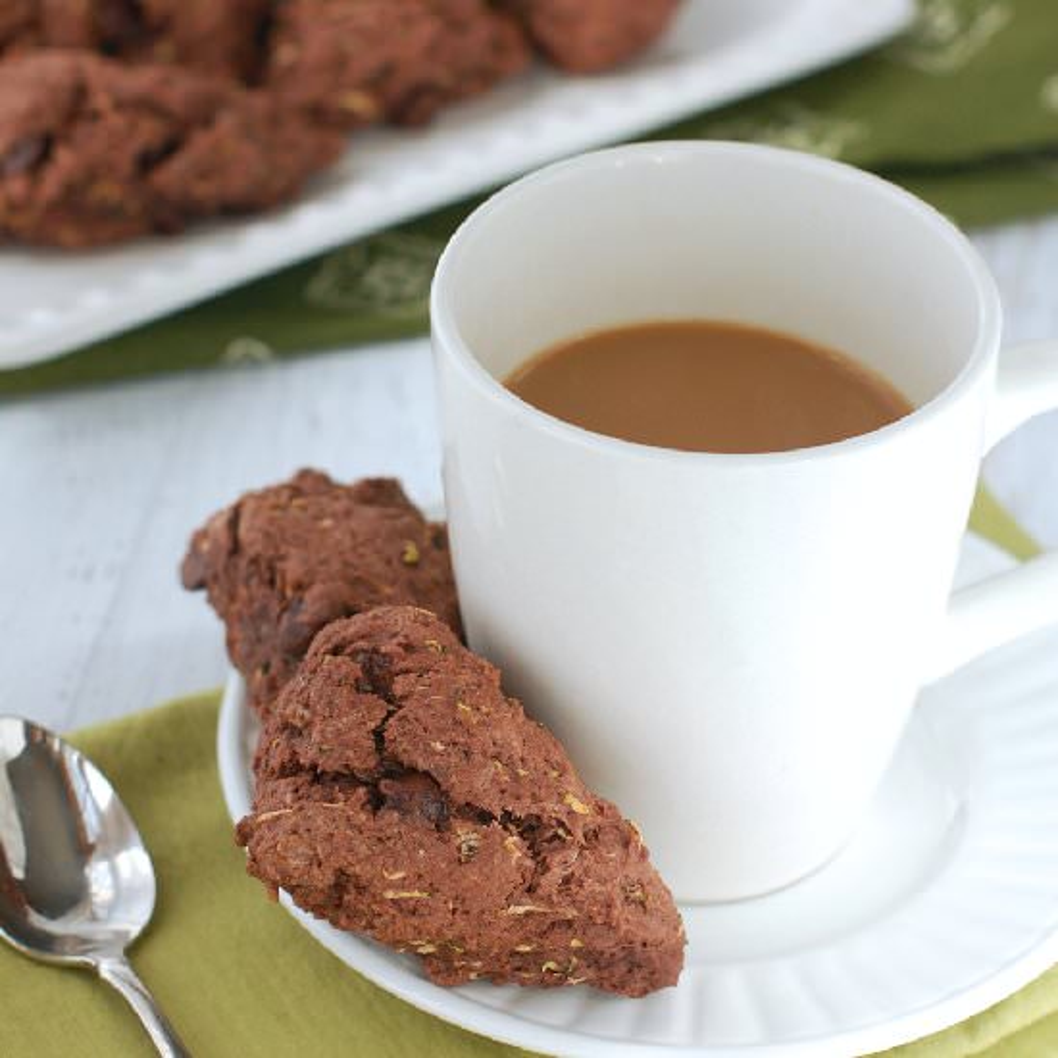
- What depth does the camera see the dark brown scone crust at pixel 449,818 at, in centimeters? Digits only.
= 39.4
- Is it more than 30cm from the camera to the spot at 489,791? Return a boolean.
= true
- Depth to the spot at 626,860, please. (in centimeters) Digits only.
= 40.2
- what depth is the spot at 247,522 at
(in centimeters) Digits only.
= 45.4
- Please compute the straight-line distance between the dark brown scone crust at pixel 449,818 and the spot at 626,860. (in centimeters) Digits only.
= 2.9
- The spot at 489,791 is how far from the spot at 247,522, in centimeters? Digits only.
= 8.3
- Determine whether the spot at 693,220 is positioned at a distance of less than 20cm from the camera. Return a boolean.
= false
